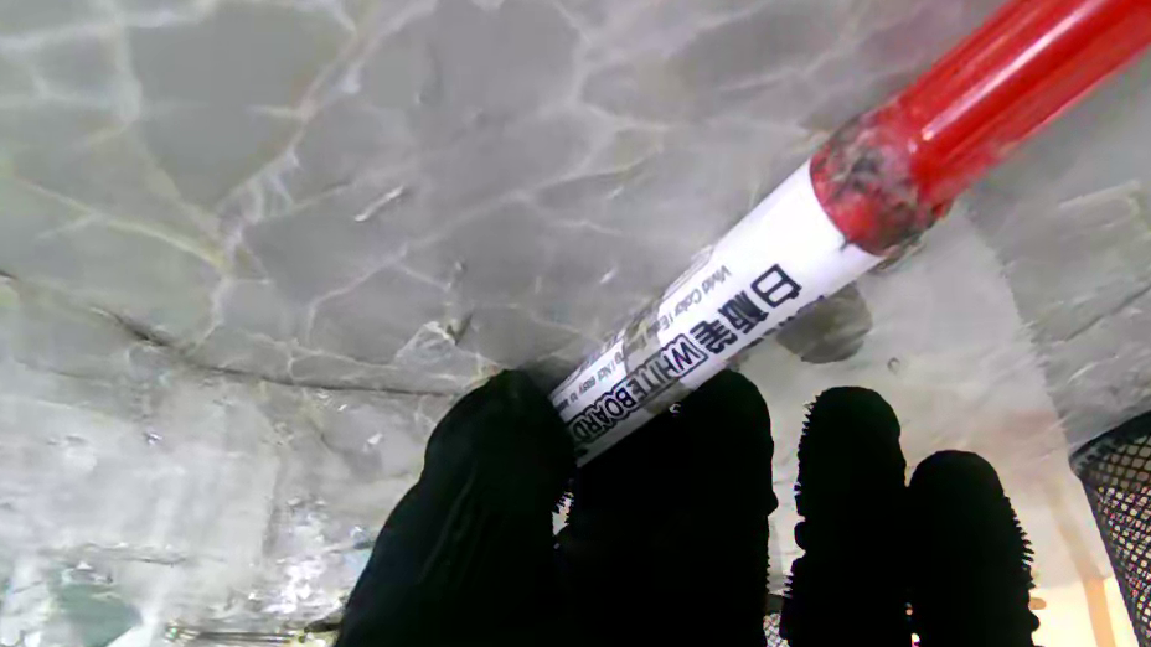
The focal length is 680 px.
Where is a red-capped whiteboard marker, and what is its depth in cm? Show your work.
Location: (899, 161)
Endpoints: (829, 140), (907, 242)
Size in the image = √((907 - 829)² + (242 - 140)²) = 128 px
Physical size ≈ 1.4 cm
Depth = focal length · physical size / size in the image = 680 · 1.4 / 128 = 7.4 cm
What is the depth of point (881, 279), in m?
0.103
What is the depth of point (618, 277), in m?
0.092
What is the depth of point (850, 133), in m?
0.071
